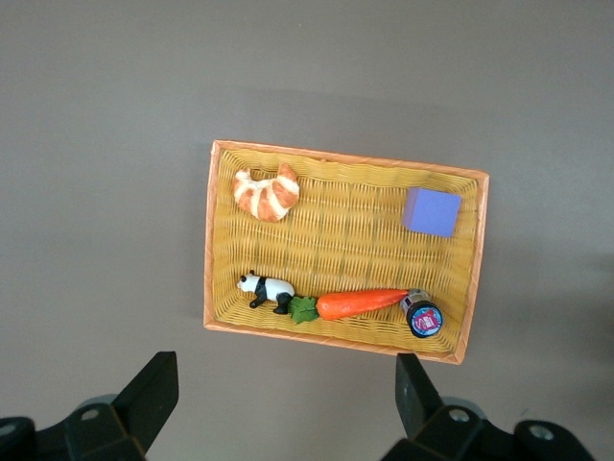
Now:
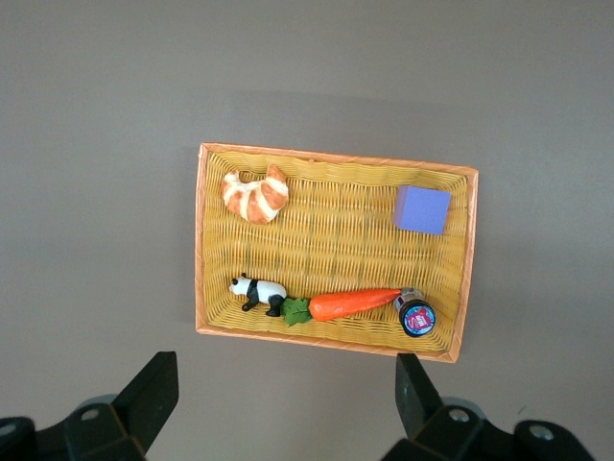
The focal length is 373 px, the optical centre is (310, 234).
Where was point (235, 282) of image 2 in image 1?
[243, 279]
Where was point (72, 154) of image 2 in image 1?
[84, 147]
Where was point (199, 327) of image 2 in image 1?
[207, 323]
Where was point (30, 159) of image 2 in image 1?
[41, 152]
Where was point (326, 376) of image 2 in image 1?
[331, 375]
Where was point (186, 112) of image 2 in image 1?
[199, 109]
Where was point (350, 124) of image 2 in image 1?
[362, 125]
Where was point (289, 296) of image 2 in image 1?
[296, 294]
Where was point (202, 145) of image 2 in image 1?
[215, 142]
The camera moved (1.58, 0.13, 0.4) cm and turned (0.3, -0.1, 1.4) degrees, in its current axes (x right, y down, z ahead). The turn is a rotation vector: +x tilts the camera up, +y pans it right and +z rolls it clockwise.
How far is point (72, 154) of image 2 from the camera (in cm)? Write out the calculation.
Match in image 1: (84, 147)
Lens distortion: small
With the camera's turn undone = (84, 147) rotated by (-0.3, 0.1, -1.4) degrees = (83, 155)
Parallax in x = 83 - 72 = 11 px
Pixels from centre = 83 - 310 = -227 px
Depth = (focal length * move right - pixels from centre * move ahead) / parallax = (373 * 1.58 - (-227) * 0.4) / 11 = (589.34 - (-90.8)) / 11 = 680.14 / 11 = 61.8 cm
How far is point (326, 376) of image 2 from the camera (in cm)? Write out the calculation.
Match in image 1: (331, 375)
Lens distortion: small
With the camera's turn undone = (331, 375) rotated by (-0.3, 0.1, -1.4) degrees = (335, 377)
Parallax in x = 335 - 326 = 9 px, too small to triangulate
Estimated depth: about 62.6 cm
